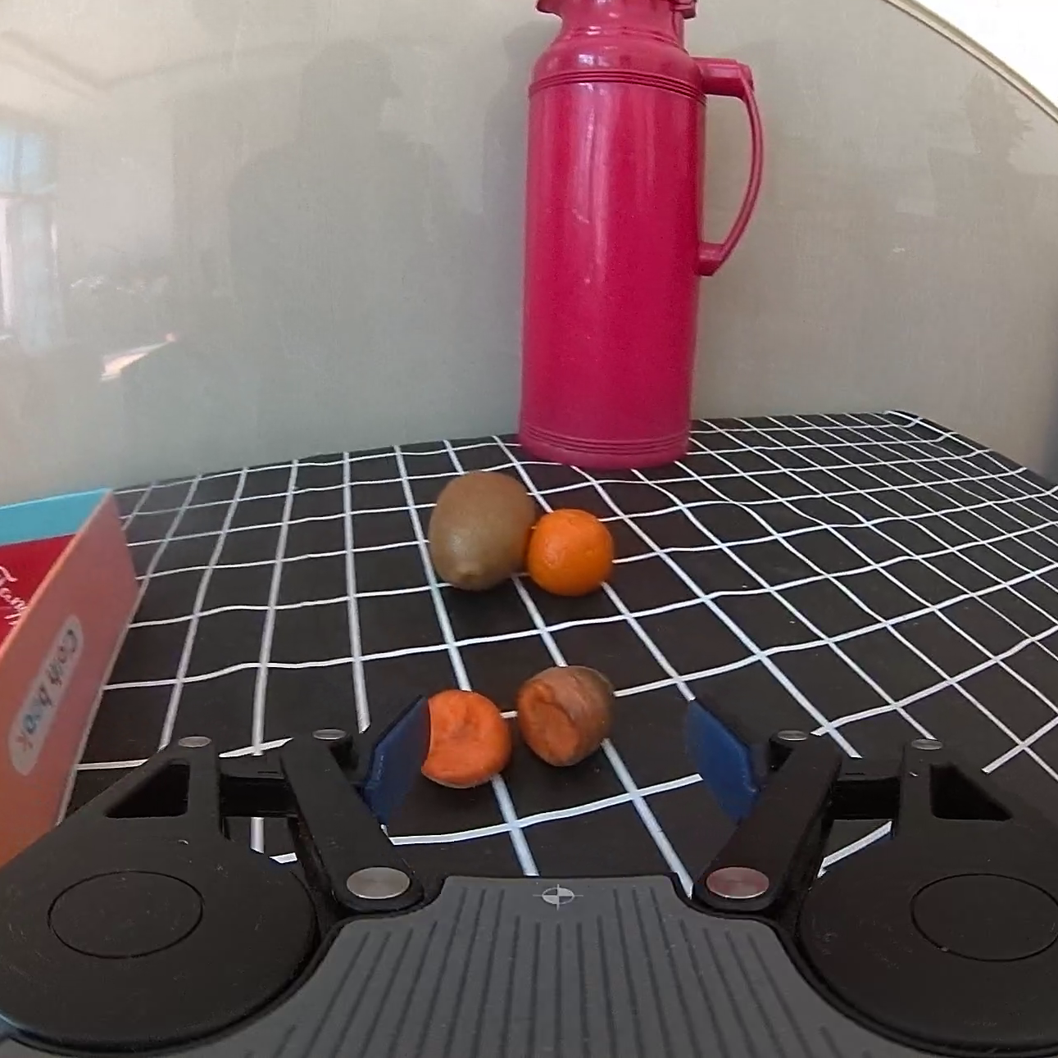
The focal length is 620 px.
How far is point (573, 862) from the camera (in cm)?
15.5
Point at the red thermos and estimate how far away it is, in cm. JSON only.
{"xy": [609, 239], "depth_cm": 36.0}
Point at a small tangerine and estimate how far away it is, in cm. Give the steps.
Position in the image: (569, 552)
Opposite edges: (559, 596), (581, 509)
Size in pixels = √((581 − 559)² + (596 − 509)²) = 90 px
Physical size ≈ 3.9 cm
Distance from the camera = focal length × physical size / size in pixels = 620 × 3.9 / 90 = 26.9 cm
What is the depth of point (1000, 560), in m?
0.320
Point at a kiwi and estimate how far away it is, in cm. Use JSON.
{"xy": [479, 530], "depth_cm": 26.1}
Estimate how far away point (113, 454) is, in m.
0.401
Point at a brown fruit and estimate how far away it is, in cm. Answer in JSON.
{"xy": [565, 715], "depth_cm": 17.6}
